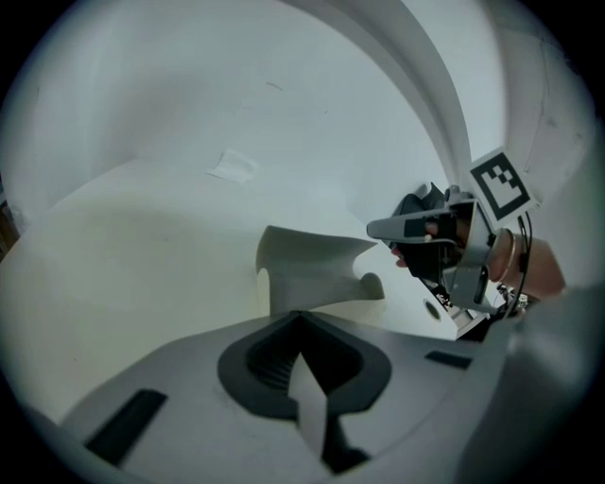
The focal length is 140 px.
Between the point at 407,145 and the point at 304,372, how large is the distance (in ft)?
2.918

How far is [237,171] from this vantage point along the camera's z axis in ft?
1.275

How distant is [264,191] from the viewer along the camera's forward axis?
371 millimetres

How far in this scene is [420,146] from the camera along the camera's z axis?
54.8cm

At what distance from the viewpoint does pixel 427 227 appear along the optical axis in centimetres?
11.4

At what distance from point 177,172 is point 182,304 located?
0.352 meters

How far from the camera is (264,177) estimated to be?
17.07 inches

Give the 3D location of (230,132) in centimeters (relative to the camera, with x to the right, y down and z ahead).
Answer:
(-20.2, -30.4, 31.4)

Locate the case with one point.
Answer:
(312, 270)

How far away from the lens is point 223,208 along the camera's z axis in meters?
0.234

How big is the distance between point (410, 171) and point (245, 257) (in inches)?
36.21

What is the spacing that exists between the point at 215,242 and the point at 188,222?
0.057 m

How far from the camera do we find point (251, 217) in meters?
0.249

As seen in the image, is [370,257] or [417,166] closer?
[370,257]

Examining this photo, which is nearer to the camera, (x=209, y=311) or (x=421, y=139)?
(x=209, y=311)

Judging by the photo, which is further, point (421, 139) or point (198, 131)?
point (421, 139)

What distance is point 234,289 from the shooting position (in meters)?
0.130

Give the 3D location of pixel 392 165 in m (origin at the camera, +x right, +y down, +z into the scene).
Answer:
(0.435, -0.368, 0.576)
